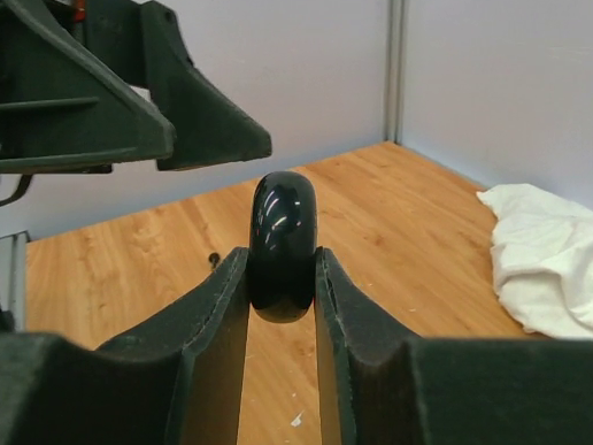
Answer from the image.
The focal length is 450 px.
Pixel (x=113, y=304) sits 22.4 in from the camera.
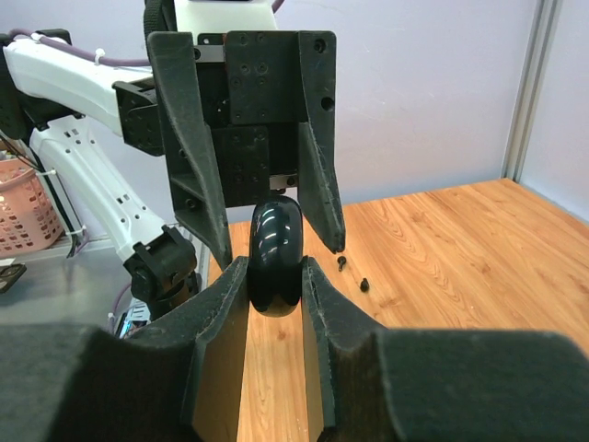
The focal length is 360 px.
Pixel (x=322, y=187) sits 6.9 in from the camera.
